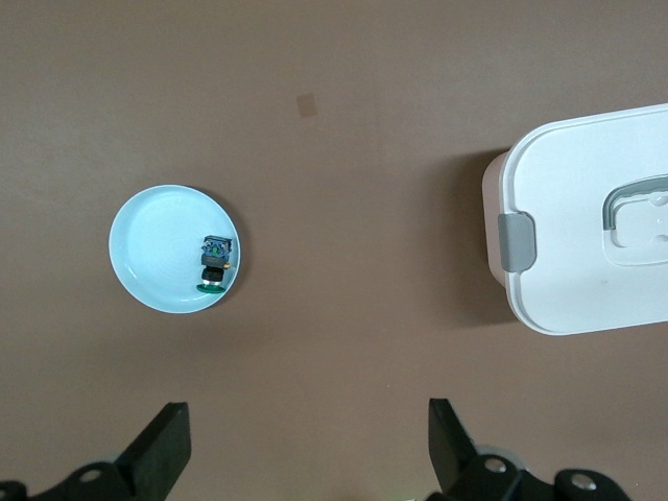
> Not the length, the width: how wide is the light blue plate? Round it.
19cm.
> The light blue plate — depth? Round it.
58cm.
